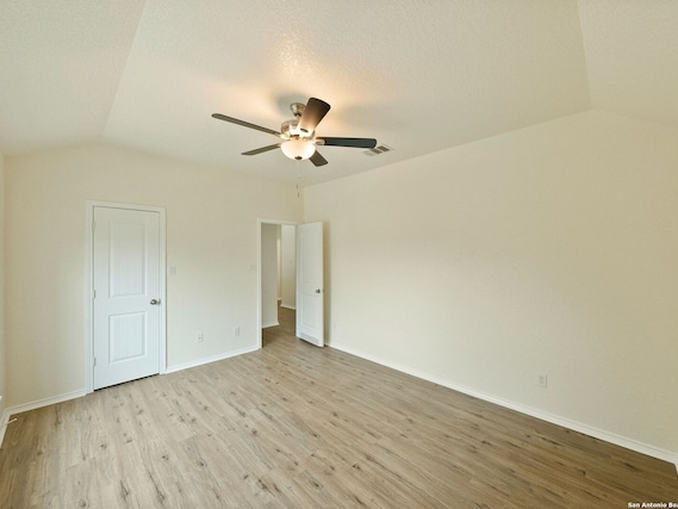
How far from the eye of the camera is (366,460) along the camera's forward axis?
6.94 feet

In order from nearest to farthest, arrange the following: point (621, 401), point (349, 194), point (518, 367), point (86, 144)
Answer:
point (621, 401), point (518, 367), point (86, 144), point (349, 194)

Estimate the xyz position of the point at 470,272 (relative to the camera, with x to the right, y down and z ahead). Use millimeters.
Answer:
(1450, 197, 3070)

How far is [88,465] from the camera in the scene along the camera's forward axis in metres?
2.14

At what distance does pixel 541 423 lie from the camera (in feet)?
8.23

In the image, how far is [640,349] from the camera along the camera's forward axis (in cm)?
210

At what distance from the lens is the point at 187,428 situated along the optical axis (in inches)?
101

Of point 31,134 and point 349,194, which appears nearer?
point 31,134

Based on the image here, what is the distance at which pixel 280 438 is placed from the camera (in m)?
2.41

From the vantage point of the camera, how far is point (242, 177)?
175 inches

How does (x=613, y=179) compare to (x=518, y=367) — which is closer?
(x=613, y=179)

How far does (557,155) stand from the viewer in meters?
2.48

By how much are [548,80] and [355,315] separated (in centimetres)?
348

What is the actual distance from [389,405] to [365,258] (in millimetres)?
2013

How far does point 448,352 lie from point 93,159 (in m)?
4.59

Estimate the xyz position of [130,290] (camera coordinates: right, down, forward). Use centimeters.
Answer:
(-250, 43, 353)

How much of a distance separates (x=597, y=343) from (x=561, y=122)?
76.0 inches

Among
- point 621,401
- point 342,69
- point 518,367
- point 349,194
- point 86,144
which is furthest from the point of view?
point 349,194

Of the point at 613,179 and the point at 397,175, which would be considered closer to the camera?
the point at 613,179

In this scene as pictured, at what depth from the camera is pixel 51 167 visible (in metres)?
3.09

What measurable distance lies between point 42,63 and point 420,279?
3.57 meters

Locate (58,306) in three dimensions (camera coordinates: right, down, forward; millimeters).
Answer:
(-2927, 552, 3106)

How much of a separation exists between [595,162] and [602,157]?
0.05 m
